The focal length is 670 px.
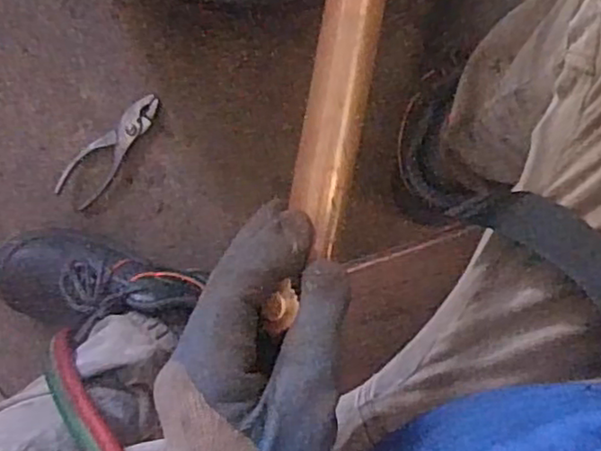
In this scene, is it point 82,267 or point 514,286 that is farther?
point 82,267

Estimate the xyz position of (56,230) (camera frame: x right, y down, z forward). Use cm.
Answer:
(-25.8, 0.5, 70.2)

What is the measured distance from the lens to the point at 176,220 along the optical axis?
72.5 cm

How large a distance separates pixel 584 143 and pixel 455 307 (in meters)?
0.123

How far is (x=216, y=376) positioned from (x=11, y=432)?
0.852ft

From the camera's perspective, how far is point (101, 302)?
2.009ft

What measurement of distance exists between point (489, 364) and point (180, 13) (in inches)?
18.54

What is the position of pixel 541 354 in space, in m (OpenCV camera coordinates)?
(0.126, 0.067, 0.349)

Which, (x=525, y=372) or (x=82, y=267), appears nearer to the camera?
(x=525, y=372)

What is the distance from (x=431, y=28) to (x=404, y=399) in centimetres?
42.3

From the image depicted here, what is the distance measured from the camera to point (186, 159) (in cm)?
71.5

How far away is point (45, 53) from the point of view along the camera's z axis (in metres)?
0.685

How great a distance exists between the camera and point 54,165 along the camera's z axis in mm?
703

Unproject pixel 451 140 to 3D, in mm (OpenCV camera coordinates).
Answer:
(120, -68, 527)

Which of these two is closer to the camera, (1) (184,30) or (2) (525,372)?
(2) (525,372)

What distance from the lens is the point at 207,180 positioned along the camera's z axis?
72.1 centimetres

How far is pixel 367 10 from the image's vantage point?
0.311m

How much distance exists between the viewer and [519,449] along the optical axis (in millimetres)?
269

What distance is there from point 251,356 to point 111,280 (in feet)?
1.283

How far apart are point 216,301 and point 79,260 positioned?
1.394 ft

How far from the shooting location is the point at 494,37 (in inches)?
19.35
